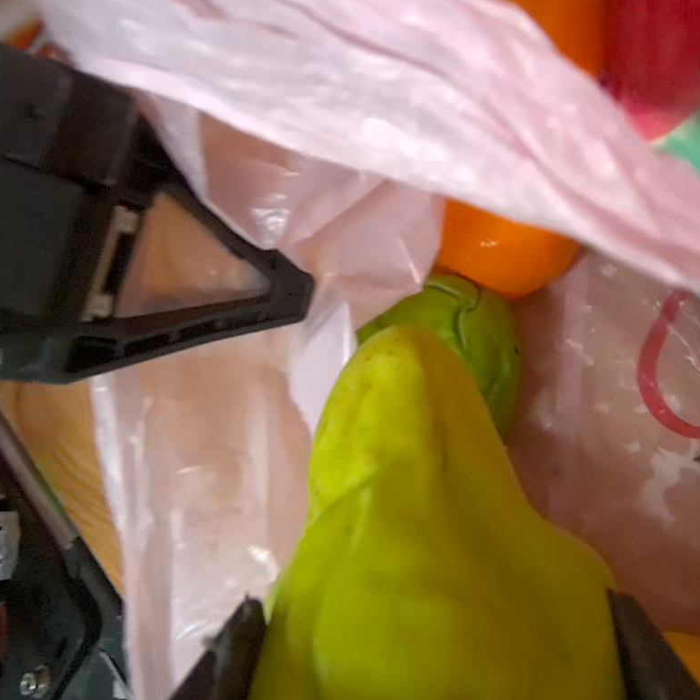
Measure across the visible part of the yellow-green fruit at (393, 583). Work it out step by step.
True size: about 4.8 cm
Edge pixels: (276, 583), (612, 583)
Size in the image = 612 - 276 = 336 px
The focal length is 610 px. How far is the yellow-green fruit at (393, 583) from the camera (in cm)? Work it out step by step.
Depth = focal length * true size / size in the image = 610 * 4.8 / 336 = 8.7 cm
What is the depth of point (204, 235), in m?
0.172
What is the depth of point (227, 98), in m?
0.106
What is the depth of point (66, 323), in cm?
14.3
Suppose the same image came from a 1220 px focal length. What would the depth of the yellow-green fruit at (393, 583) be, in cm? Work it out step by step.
Depth = focal length * true size / size in the image = 1220 * 4.8 / 336 = 17.4 cm
